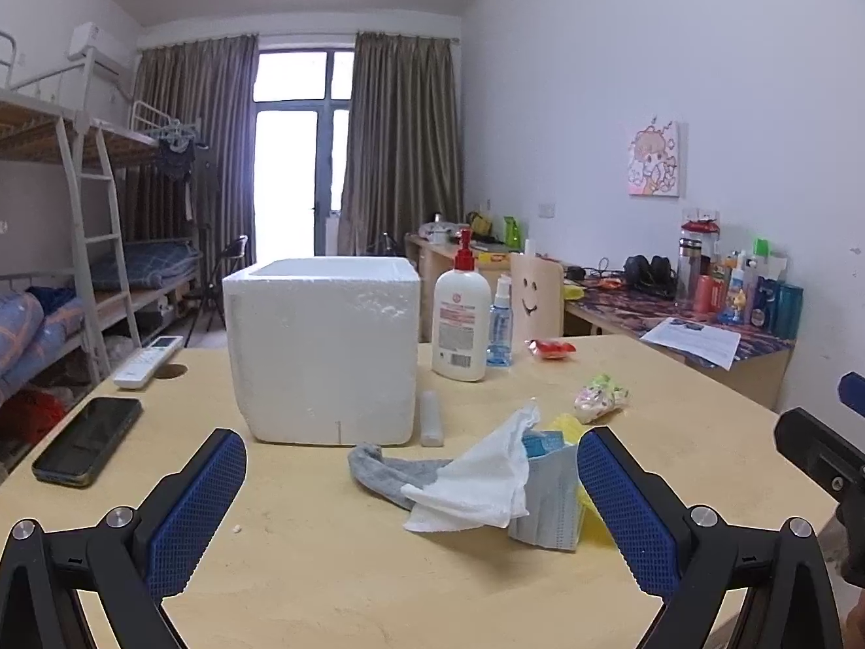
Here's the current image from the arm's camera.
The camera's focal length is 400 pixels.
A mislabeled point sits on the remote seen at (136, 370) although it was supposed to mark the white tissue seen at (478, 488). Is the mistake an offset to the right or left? left
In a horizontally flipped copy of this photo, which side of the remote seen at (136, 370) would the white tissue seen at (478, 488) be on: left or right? left
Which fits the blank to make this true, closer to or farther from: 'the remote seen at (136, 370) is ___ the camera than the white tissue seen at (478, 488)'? farther from
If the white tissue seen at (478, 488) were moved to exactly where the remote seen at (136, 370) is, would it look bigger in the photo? no
